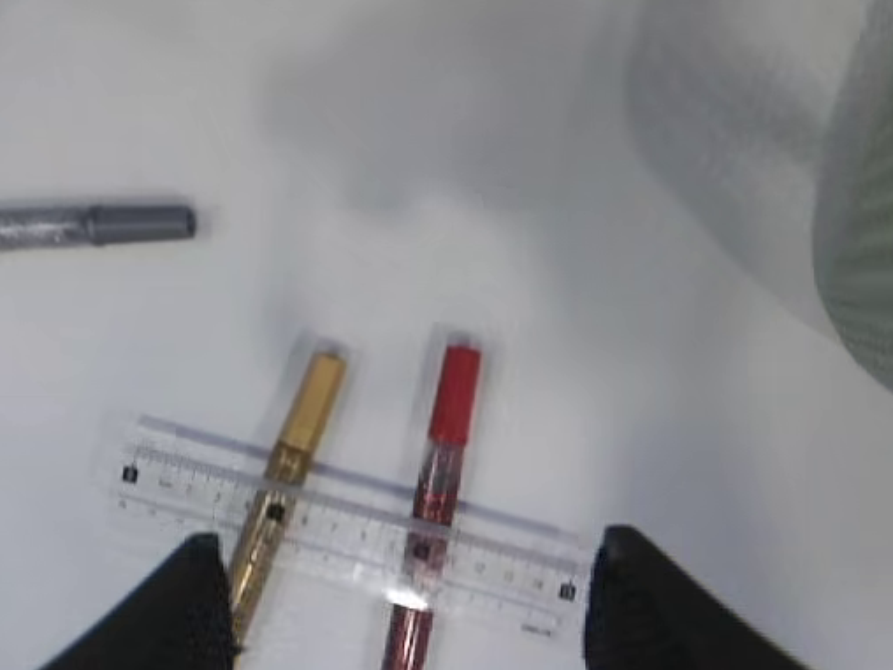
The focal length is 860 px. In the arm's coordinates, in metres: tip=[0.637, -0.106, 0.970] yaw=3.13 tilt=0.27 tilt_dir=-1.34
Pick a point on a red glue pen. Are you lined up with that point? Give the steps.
Red glue pen: at (452, 398)
Where the gripper would land: (428, 363)
Gap right in the image ≈ 0.008 m
Gap up in the image ≈ -0.010 m
Image right, in the arm's axes = (cos(yaw), sin(yaw)) = (cos(3.13), sin(3.13)) = (-1.000, 0.012)
Image up, in the arm's axes = (-sin(yaw), cos(yaw)) = (-0.012, -1.000)
Move = gap right * image right + gap up * image up = 0.008 * (-1.000, 0.012) + (-0.010) * (-0.012, -1.000) = (-0.008, 0.010) m
Goal = tip + move = (0.637, -0.106) + (-0.008, 0.010) = (0.629, -0.096) m
Length of the move = sqrt((-0.008)^2 + 0.010^2) = 0.013 m
Lined up (within 0.02 m)? 0.013 < 0.02, so yes
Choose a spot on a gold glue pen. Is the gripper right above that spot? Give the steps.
Gold glue pen: at (282, 477)
Where the gripper would land: (428, 363)
Gap right in the image ≈ -0.050 m
Gap up in the image ≈ -0.038 m
Image right, in the arm's axes = (cos(yaw), sin(yaw)) = (cos(3.13), sin(3.13)) = (-1.000, 0.012)
Image up, in the arm's axes = (-sin(yaw), cos(yaw)) = (-0.012, -1.000)
Move = gap right * image right + gap up * image up = -0.050 * (-1.000, 0.012) + (-0.038) * (-0.012, -1.000) = (0.050, 0.037) m
Goal = tip + move = (0.637, -0.106) + (0.050, 0.037) = (0.687, -0.069) m
Length of the move = sqrt(0.050^2 + 0.037^2) = 0.062 m
Lined up (within 0.02 m)? 0.062 >= 0.02, so no
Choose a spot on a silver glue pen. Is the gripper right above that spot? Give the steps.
Silver glue pen: at (14, 227)
Where the gripper would land: (428, 363)
Gap right in the image ≈ -0.139 m
Gap up in the image ≈ 0.044 m
Image right, in the arm's axes = (cos(yaw), sin(yaw)) = (cos(3.13), sin(3.13)) = (-1.000, 0.012)
Image up, in the arm's axes = (-sin(yaw), cos(yaw)) = (-0.012, -1.000)
Move = gap right * image right + gap up * image up = -0.139 * (-1.000, 0.012) + 0.044 * (-0.012, -1.000) = (0.138, -0.046) m
Goal = tip + move = (0.637, -0.106) + (0.138, -0.046) = (0.775, -0.152) m
Length of the move = sqrt(0.138^2 + (-0.046)^2) = 0.145 m
Lined up (within 0.02 m)? 0.145 >= 0.02, so no
